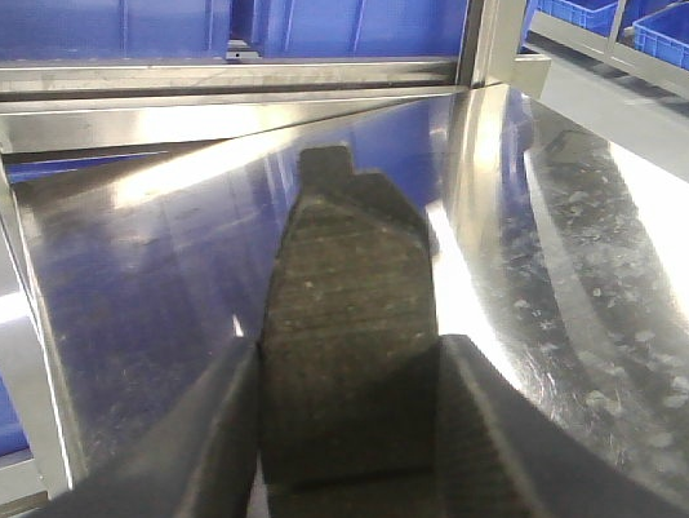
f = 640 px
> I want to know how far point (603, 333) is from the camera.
46.5 cm
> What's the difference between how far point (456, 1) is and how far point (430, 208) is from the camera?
24.1 cm
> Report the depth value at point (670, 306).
49.0 cm
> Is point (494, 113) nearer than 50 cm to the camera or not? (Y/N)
N
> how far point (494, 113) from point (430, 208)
23.7 cm
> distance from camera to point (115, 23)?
68.7 cm
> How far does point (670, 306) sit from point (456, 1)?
52.1 cm
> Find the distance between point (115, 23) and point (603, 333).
58.1 cm
